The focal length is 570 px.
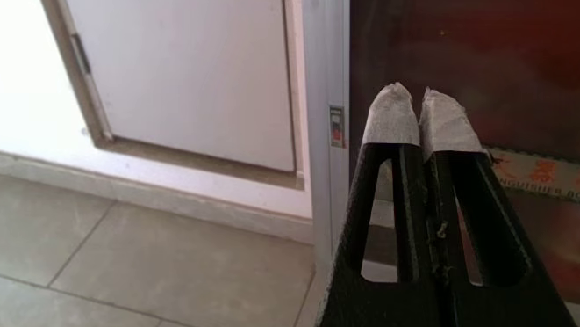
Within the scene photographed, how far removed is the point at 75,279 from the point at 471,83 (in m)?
1.113

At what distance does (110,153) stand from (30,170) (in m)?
0.315

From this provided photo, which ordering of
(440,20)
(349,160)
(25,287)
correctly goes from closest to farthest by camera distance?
(440,20) < (349,160) < (25,287)

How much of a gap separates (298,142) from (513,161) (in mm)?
559

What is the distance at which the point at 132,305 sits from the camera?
1433mm

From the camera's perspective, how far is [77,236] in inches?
62.61

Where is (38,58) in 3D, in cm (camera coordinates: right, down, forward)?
(-58.1, -24.8, 140.4)

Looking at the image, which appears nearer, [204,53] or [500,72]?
[500,72]

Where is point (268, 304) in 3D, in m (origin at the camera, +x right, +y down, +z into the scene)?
(-0.046, 0.335, 1.406)

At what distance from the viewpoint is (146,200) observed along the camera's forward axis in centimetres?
161.8

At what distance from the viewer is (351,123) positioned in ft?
3.113

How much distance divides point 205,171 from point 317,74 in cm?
63.8

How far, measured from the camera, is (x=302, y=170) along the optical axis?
1.388 m

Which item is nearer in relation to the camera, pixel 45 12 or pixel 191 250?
pixel 45 12

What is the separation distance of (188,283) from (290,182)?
357 mm

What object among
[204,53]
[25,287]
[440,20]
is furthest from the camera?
[25,287]

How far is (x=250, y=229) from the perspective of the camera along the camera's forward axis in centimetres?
157.1

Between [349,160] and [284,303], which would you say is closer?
[349,160]

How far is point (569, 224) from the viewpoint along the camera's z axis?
3.063ft

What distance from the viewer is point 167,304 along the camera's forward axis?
1.427 meters

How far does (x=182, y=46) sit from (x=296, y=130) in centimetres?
30.5

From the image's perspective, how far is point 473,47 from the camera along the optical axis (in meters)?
0.771

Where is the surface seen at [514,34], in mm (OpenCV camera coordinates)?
(305, -175, 735)
